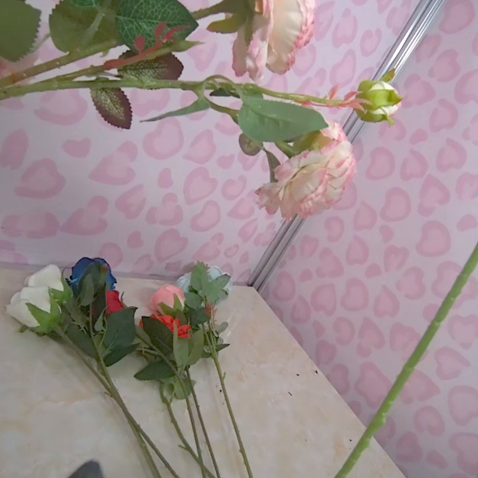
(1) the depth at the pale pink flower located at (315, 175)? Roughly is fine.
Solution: Around 10 inches.
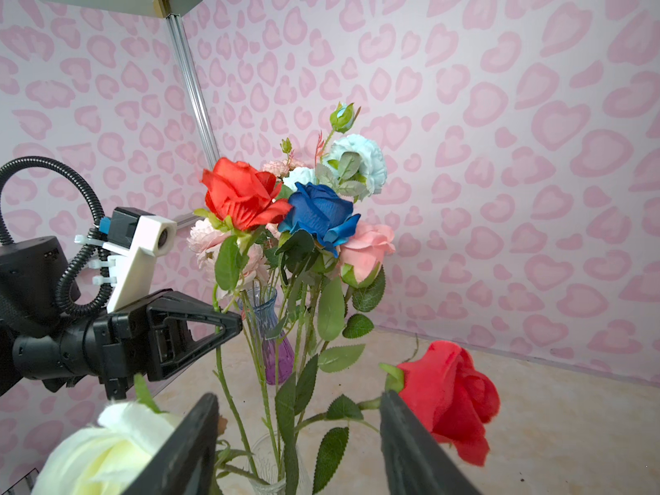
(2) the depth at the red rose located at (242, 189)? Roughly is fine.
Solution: Around 8 inches.
